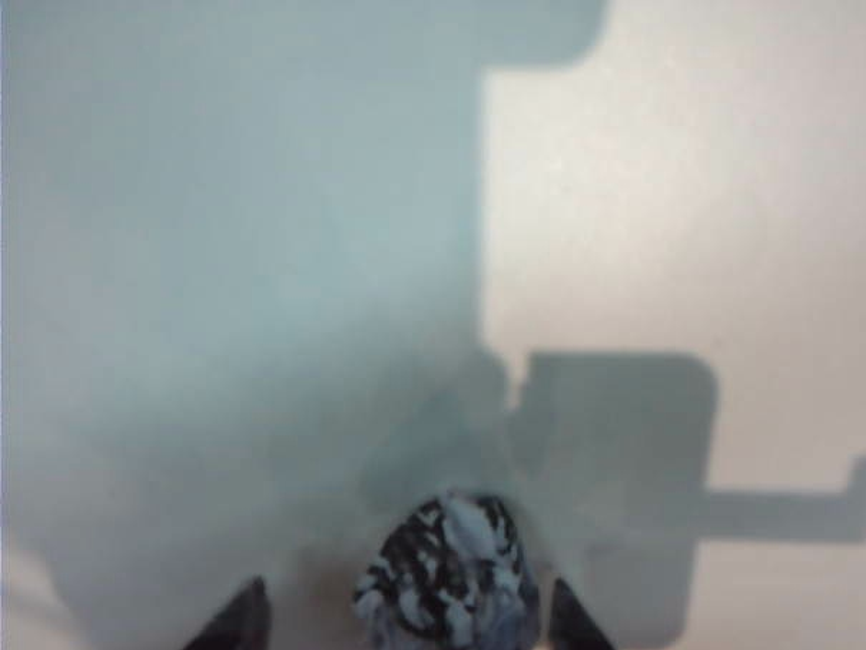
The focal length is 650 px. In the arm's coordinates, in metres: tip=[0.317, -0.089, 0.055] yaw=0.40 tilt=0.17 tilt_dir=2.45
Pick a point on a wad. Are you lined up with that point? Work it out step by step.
Wad: at (451, 580)
Going straight down, the gripper lands at: (415, 570)
Offset right in the picture: about 0.006 m
Offset up in the picture: about -0.001 m
Picture right, in the arm's axes = (cos(yaw), sin(yaw)) = (cos(0.40), sin(0.40)) = (0.921, 0.389)
Picture up, in the arm's axes = (-sin(yaw), cos(yaw)) = (-0.389, 0.921)
Move = offset right * picture right + offset up * picture up = 0.006 * (0.921, 0.389) + (-0.001) * (-0.389, 0.921) = (0.006, 0.001) m
New position = tip + move = (0.317, -0.089) + (0.006, 0.001) = (0.323, -0.088) m
Length of the move = sqrt(0.006^2 + 0.001^2) = 0.006 m
Lined up (within 0.02 m)? 0.006 < 0.02, so yes
